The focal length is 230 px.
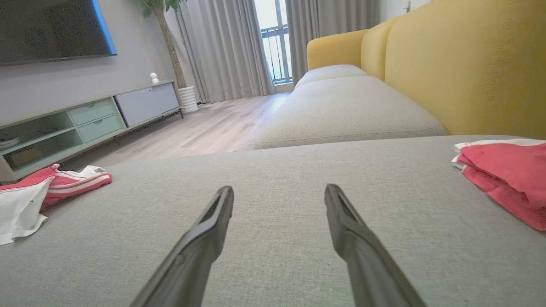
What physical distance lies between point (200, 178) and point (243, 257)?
211 mm

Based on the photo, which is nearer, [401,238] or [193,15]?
[401,238]

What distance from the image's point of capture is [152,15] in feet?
10.539

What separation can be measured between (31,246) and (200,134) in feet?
6.540

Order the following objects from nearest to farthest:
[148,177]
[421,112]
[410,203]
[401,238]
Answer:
1. [401,238]
2. [410,203]
3. [148,177]
4. [421,112]

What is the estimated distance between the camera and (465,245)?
191mm

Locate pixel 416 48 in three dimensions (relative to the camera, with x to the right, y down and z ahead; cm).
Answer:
(55.8, -41.0, 89.5)

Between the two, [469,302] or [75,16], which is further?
[75,16]

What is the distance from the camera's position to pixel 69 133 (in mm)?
1856

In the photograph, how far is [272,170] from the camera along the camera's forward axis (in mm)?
375

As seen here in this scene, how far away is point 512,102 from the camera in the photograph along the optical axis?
18.42 inches

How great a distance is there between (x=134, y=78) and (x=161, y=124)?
0.619 meters

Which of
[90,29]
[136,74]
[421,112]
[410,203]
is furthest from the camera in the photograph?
[136,74]

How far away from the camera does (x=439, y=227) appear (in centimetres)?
21.3

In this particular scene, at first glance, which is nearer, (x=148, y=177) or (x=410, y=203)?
(x=410, y=203)

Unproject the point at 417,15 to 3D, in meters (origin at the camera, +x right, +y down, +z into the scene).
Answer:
(0.583, -0.557, 0.931)

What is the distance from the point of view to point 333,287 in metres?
0.180

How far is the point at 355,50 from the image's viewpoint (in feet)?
8.278

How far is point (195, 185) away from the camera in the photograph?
1.223ft

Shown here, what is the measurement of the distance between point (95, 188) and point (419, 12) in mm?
1251

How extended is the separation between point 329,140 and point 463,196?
0.401 metres

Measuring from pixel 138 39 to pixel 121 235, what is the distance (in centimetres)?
342.5

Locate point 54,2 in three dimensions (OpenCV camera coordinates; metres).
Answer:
(-1.929, -1.338, 1.997)
